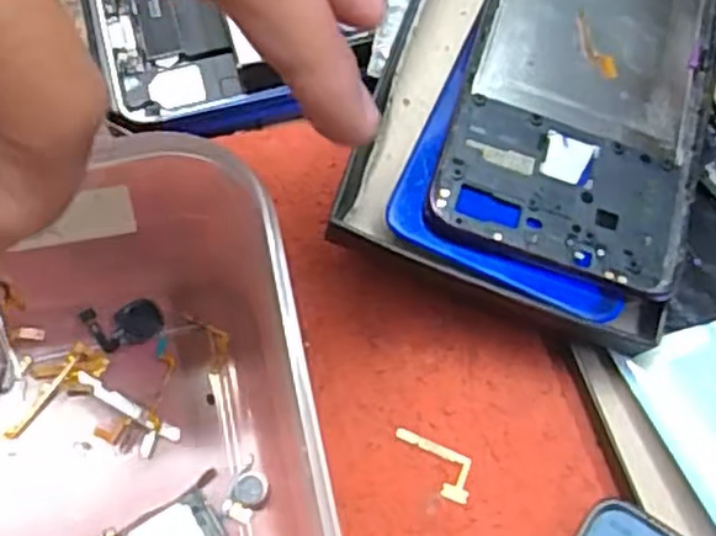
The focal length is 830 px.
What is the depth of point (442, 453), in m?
0.23
